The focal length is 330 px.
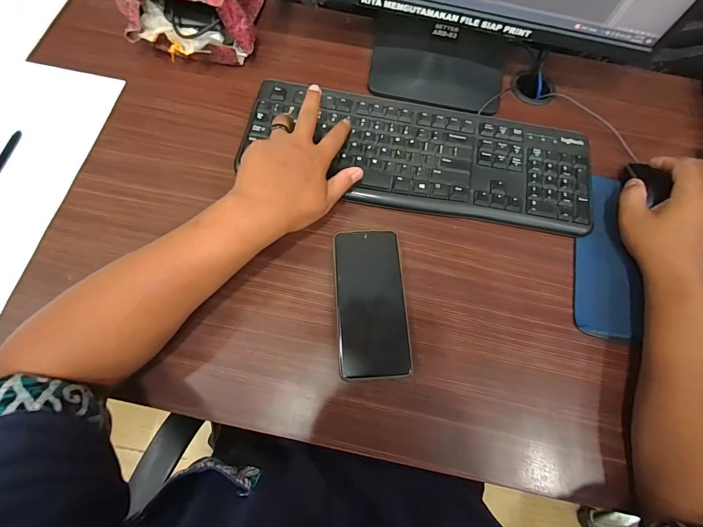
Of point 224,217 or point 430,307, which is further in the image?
point 430,307

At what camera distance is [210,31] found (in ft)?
1.402

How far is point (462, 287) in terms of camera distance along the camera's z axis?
39.0 centimetres

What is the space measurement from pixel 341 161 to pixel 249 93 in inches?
7.38

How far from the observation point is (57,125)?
69.4 cm

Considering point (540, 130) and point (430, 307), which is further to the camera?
point (540, 130)

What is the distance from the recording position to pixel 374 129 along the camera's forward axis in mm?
429

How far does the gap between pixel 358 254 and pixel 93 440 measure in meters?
0.280

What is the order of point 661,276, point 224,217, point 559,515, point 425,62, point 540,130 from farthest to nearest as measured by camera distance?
point 559,515 > point 425,62 > point 540,130 > point 661,276 > point 224,217

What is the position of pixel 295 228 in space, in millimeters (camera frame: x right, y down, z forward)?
(-57, -35, 341)

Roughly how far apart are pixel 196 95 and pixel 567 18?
0.485 metres

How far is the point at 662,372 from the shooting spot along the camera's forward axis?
0.339m

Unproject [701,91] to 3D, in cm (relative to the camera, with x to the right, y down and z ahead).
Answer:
(51.2, -25.1, 48.8)

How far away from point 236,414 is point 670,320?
45.6 centimetres

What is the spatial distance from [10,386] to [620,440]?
21.07 inches

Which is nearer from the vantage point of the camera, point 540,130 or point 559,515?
point 540,130

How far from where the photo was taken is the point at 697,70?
0.526 m

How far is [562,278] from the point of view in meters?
0.398

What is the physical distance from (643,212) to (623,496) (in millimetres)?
294

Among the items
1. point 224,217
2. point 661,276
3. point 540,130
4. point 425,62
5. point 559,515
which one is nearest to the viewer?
point 224,217

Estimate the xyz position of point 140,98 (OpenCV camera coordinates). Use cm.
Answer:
(-28.7, -22.5, 45.4)

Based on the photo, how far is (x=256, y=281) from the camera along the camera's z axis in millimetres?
380

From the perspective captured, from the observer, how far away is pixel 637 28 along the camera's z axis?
388 millimetres
